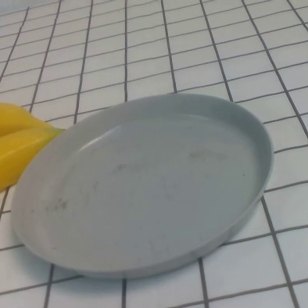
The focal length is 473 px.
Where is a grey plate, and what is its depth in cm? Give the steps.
Location: (144, 184)
Opposite edges: (14, 227), (272, 148)
Size in pixels = √((272 - 14)² + (227 - 148)²) = 270 px
Actual size ≈ 18.8 cm
Depth = focal length × actual size / size in pixels = 473 × 18.8 / 270 = 32.9 cm
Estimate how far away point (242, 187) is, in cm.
33.4
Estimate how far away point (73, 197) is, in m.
0.361
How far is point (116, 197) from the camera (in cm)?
35.2
